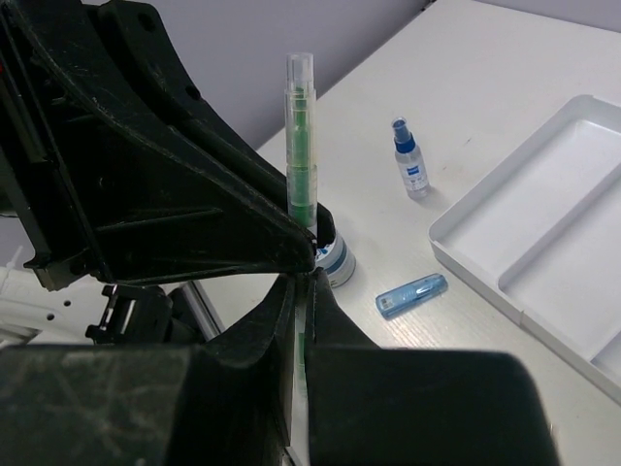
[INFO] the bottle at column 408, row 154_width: 0.03 metres
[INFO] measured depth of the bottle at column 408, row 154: 0.45 metres
